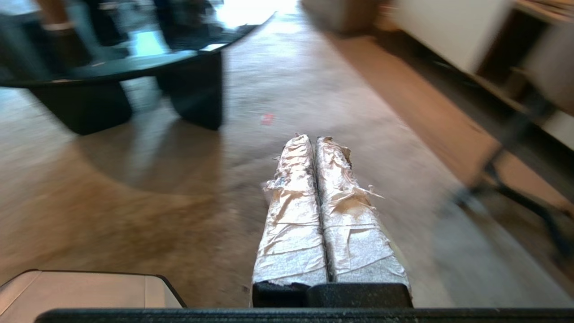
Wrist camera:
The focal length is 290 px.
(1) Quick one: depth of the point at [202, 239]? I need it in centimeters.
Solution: 82.6
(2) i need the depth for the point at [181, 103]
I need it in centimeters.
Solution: 111.2
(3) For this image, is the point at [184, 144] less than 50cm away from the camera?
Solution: no
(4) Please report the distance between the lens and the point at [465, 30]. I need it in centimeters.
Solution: 126.4
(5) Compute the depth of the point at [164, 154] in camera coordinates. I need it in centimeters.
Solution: 103.3
